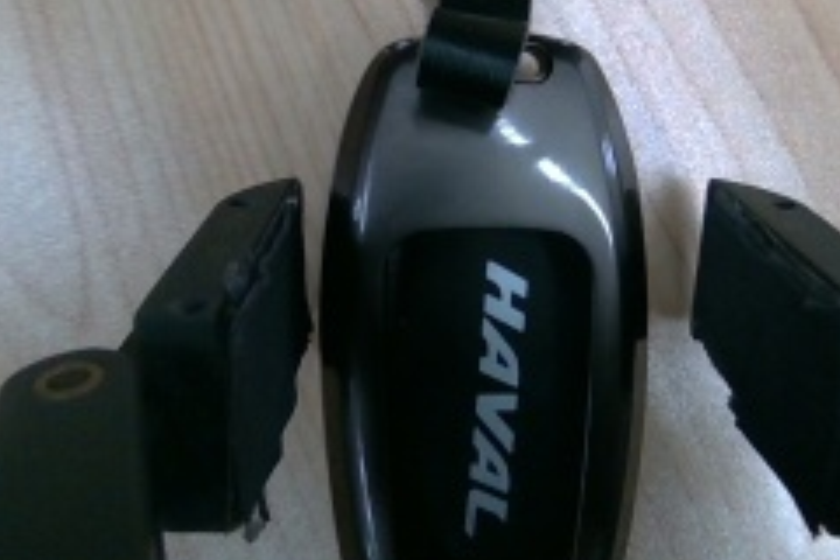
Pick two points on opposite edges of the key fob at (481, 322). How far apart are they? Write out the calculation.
Physical size ~ 3.4 cm
Opposite edges: (323, 322), (645, 322)
Size in pixels = 645 - 323 = 322 px
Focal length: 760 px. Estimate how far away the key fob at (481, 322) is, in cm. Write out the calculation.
Distance = focal length * physical size / size in pixels = 760 * 3.4 / 322 = 8.0 cm
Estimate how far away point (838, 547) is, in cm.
11.2
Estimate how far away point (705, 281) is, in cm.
9.0
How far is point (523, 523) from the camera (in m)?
0.081
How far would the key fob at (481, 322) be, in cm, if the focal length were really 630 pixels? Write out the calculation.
Distance = focal length * physical size / size in pixels = 630 * 3.4 / 322 = 6.7 cm
